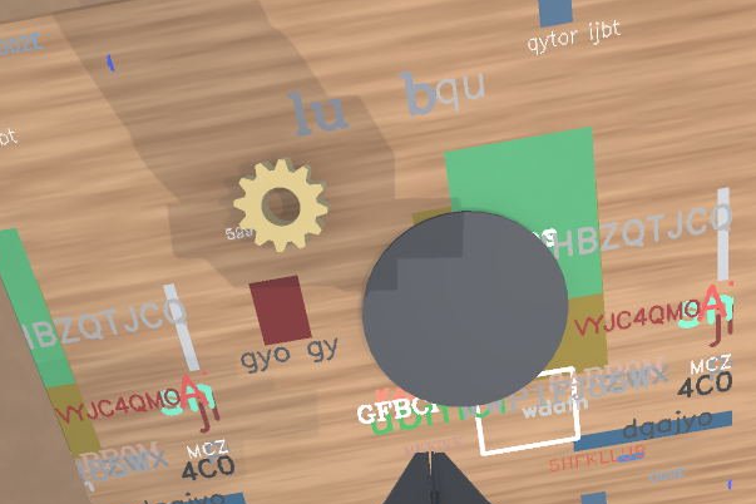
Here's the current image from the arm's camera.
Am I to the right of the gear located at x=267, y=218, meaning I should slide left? Yes.
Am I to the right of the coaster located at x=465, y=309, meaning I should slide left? No.
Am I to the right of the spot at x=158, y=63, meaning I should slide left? Yes.
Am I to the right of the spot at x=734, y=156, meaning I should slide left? No.
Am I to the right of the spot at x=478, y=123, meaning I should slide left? No.
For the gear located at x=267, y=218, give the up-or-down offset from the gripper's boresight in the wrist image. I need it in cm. 6.9 up
